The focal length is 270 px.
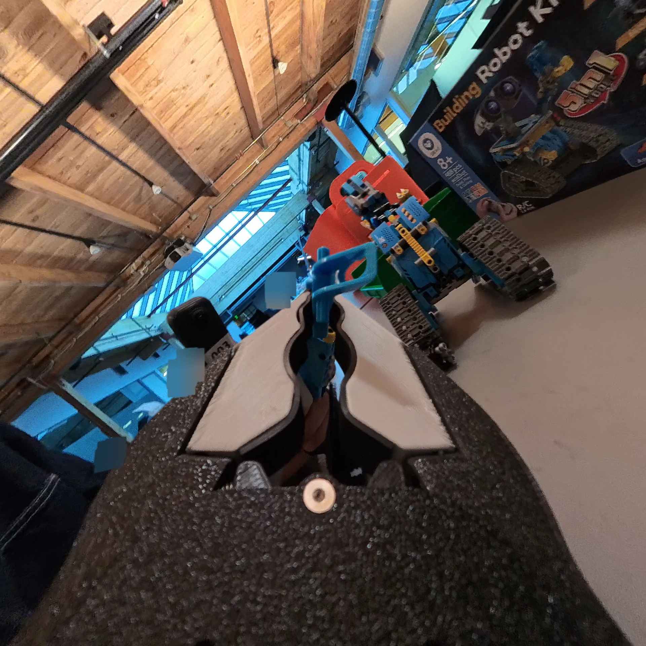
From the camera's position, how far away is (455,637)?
0.121 ft

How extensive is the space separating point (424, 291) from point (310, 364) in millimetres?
188

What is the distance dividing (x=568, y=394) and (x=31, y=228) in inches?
183.67

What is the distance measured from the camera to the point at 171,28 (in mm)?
2564

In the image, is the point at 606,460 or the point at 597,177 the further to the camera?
the point at 597,177

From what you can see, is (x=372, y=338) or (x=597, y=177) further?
(x=597, y=177)

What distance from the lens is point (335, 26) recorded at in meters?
4.128

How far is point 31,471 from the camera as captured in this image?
0.258 m

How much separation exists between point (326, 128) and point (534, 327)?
5963 mm

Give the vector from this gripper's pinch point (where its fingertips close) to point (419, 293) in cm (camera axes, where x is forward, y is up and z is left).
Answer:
(16.4, 1.9, -11.3)

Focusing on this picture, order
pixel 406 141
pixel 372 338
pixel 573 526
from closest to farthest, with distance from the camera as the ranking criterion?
pixel 372 338
pixel 573 526
pixel 406 141

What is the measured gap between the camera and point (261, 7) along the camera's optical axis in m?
3.094

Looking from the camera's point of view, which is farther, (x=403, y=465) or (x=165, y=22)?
(x=165, y=22)

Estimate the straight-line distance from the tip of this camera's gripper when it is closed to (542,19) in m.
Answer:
0.374

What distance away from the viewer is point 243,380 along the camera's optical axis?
0.268ft

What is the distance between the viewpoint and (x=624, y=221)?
0.852 feet

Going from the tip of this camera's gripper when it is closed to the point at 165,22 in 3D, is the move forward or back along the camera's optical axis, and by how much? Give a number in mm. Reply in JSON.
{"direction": "forward", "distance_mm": 2339}

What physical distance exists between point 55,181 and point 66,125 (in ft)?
2.120

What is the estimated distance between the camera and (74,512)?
0.869ft

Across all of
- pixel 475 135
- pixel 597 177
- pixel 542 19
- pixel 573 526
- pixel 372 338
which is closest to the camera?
pixel 372 338

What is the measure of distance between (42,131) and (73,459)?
9.654 feet

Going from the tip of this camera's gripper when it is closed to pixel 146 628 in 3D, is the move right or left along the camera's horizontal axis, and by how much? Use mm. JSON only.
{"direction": "left", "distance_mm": 24}

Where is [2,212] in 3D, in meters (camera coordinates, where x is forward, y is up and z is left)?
(2.715, 1.111, 3.214)

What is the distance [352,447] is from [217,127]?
5.148 metres

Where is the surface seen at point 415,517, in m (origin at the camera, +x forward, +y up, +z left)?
(0.048, -0.035, -0.016)

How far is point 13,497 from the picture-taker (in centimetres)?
23.7

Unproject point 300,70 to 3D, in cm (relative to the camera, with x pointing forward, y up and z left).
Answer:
(447.6, 416.4, 36.4)
